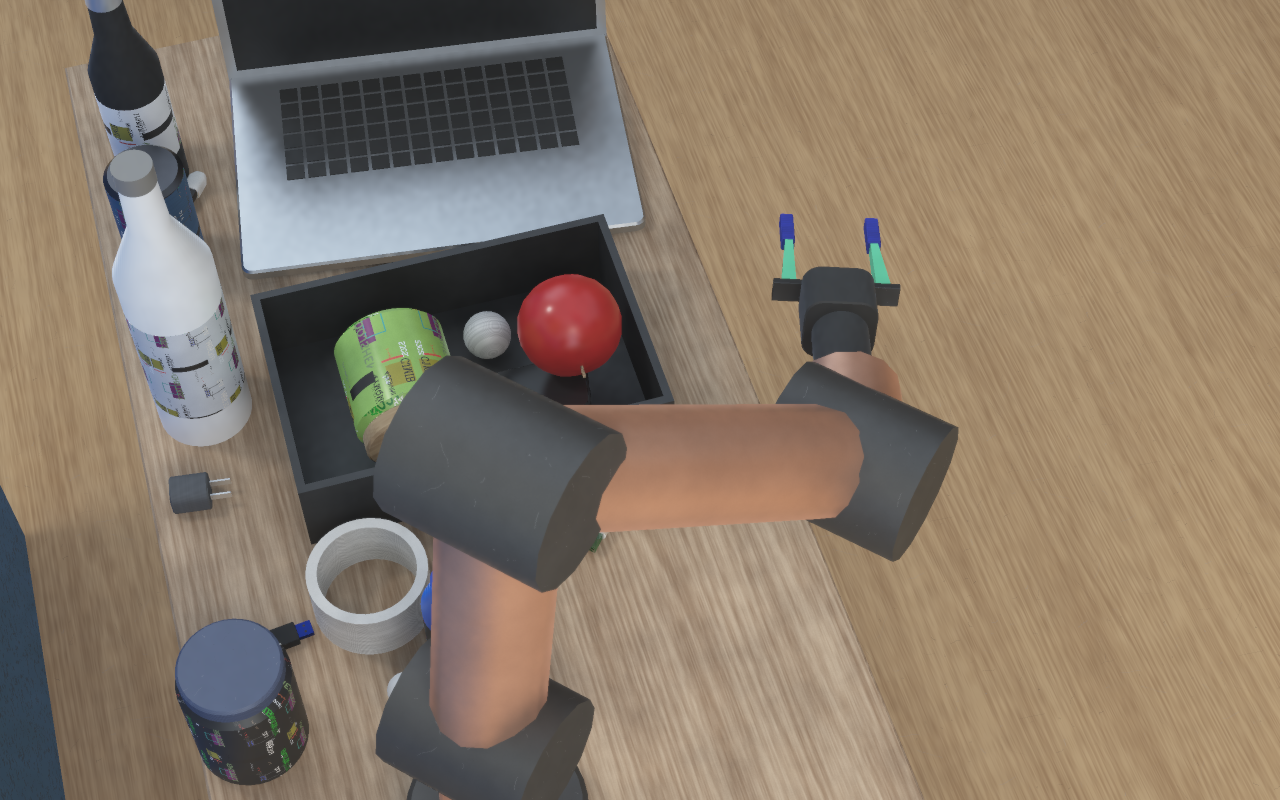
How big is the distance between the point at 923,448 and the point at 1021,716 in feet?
3.693

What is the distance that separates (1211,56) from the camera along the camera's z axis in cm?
295.8

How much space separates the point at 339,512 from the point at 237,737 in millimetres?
226

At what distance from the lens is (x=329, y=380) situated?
1.690m

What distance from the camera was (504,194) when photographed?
5.889 ft

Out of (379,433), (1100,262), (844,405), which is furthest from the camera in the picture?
(1100,262)

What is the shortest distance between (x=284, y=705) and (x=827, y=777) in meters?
0.398

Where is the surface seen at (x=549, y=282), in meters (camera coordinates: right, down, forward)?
(-0.072, -0.093, 1.609)

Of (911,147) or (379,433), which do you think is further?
(911,147)

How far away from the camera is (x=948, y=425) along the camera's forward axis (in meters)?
1.332

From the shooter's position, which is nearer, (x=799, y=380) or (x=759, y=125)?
(x=799, y=380)

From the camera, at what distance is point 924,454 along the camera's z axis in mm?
1305

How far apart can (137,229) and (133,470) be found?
3.722 ft

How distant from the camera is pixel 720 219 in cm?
278.1

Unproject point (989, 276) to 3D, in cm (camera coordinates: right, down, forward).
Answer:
(47.0, -16.6, 272.3)

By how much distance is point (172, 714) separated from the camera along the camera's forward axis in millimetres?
2352

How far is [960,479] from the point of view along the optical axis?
2538mm
